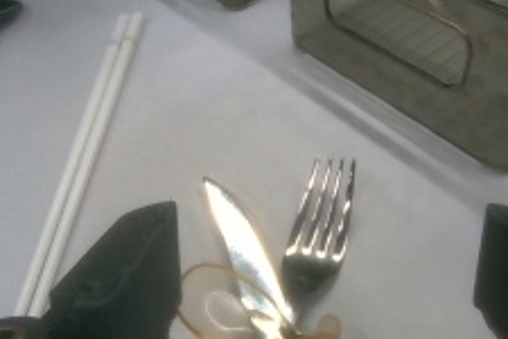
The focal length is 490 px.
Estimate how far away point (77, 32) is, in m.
0.319
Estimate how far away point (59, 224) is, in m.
0.224
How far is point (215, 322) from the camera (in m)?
0.191
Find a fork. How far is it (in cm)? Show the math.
Position in the image: (314, 249)
Opposite edges: (295, 219), (347, 236)
Size in pixels = √((347 − 295)² + (236 − 219)²) = 55 px
Real size ≈ 2.4 cm
Depth = focal length × real size ÷ size in pixels = 490 × 2.4 ÷ 55 = 21.4 cm
